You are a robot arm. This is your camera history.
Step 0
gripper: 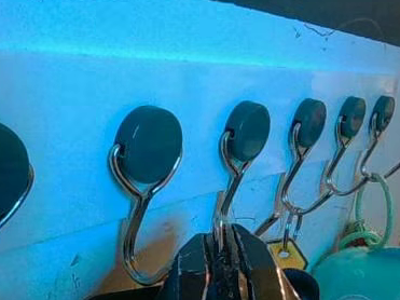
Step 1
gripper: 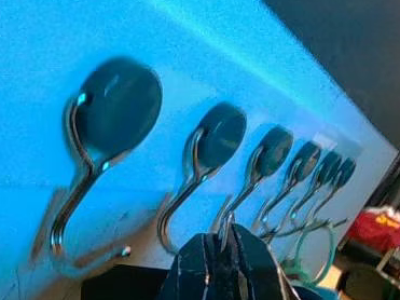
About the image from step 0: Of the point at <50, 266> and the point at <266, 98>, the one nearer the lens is the point at <50, 266>.
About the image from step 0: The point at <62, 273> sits 10.1cm from the camera.
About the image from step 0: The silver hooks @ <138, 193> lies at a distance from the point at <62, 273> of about 2.6cm.
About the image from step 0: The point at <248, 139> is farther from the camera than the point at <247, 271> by 5.1cm.
